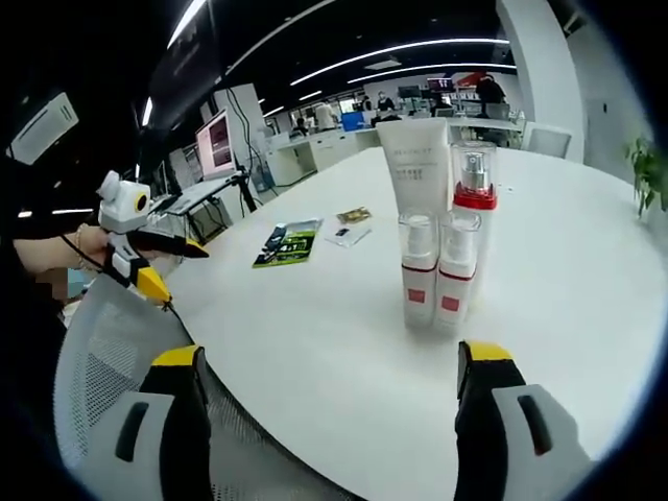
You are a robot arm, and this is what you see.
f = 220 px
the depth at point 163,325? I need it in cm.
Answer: Approximately 27.9 cm.
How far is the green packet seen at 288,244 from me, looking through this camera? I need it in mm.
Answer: That's 424 mm.
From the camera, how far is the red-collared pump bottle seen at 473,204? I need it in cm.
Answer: Around 14.3 cm.
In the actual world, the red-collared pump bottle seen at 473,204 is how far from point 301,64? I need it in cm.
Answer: It's about 508.4 cm.
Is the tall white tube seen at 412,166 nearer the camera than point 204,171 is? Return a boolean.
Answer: true
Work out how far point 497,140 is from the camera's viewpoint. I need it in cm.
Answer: Its depth is about 234.2 cm.
